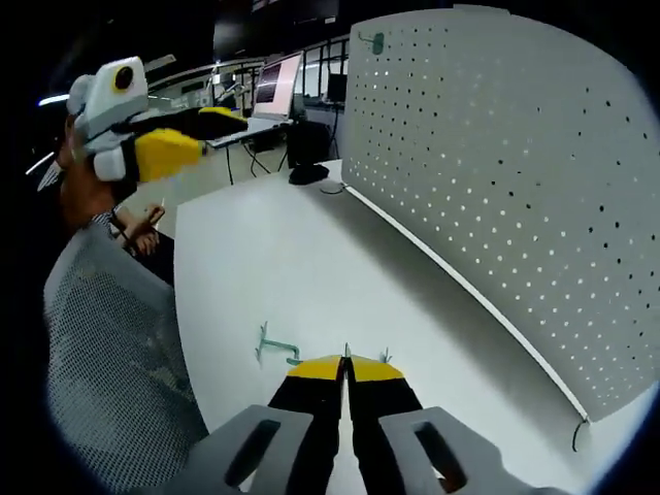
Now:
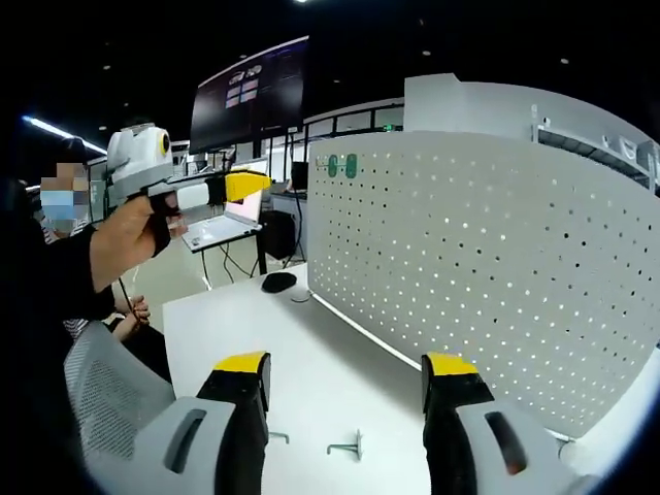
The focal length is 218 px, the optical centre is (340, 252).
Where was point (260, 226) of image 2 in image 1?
[291, 120]
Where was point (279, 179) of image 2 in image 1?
[314, 94]
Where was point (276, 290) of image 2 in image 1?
[305, 182]
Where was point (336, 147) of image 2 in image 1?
[381, 24]
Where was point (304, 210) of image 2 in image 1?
[341, 117]
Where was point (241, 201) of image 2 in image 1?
[271, 99]
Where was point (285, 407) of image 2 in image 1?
[301, 312]
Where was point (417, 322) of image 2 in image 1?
[471, 222]
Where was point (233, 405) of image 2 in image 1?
on the gripper
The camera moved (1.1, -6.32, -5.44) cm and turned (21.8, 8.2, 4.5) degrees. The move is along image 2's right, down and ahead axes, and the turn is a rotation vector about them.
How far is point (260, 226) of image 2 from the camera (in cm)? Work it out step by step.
In image 1: (291, 120)
Lens distortion: too large to triangulate
Estimated depth ≈ 70.9 cm
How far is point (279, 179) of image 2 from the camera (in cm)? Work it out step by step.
In image 1: (314, 94)
Lens distortion: too large to triangulate
Estimated depth ≈ 517.3 cm
